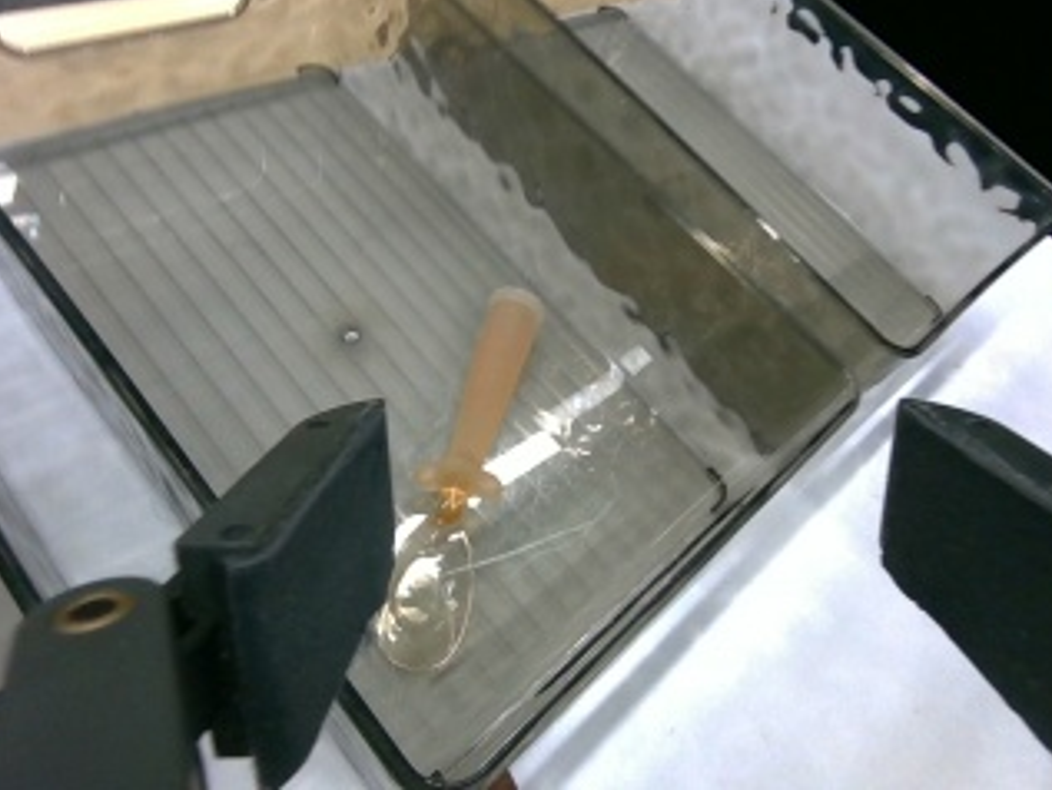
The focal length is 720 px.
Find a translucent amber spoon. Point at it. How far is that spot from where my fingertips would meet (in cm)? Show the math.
Where the fingertips would meet: pixel (644, 440), depth ≈ 11.4 cm
Translucent amber spoon: pixel (426, 615), depth ≈ 20.7 cm
Forward = object depth − fingertip depth = 20.7 − 11.4 = 9.3 cm
Right of the fingertips ≈ -5.5 cm
Down from the fingertips ≈ 5.7 cm
Distance = √(forward² + right² + down²) = √(9.3² + (-5.5)² + 5.7²) = 12.2 cm
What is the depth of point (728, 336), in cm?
22.6
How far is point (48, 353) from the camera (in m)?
0.215
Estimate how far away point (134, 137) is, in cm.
26.4
